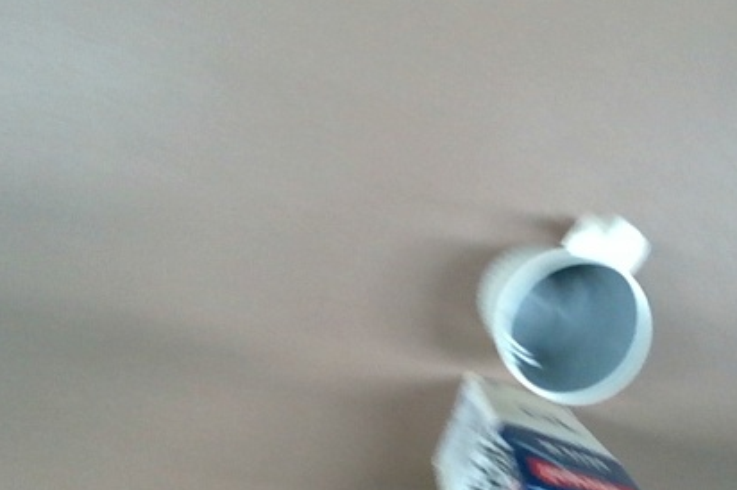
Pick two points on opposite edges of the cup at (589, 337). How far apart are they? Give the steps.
Real size ≈ 8.8 cm
Edge pixels: (551, 249), (614, 393)
Size in the image = √((614 - 551)² + (393 - 249)²) = 157 px
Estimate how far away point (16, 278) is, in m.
0.442
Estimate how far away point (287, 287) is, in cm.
45.7
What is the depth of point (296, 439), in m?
0.472
